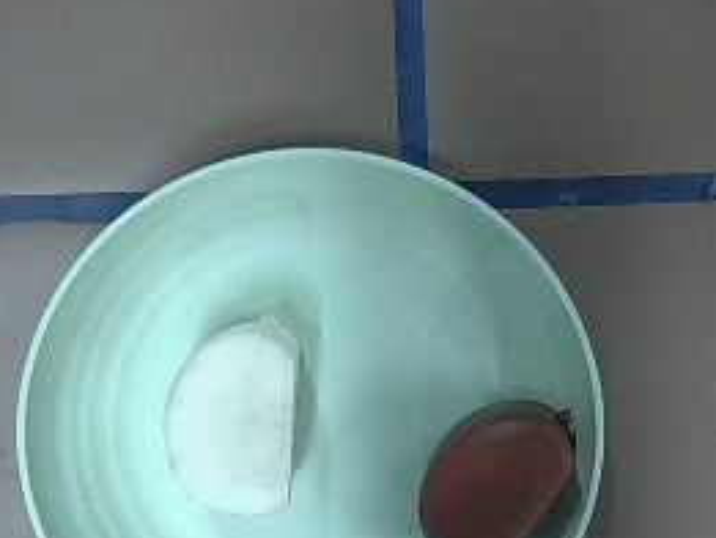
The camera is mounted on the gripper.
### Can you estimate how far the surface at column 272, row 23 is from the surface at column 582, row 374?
6.3 inches

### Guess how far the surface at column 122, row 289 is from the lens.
17.4 inches

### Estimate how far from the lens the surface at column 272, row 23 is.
17.5 inches

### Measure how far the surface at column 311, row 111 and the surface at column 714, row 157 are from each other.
5.7 inches

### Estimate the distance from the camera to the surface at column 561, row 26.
17.6 inches

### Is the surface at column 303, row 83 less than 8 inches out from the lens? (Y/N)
N

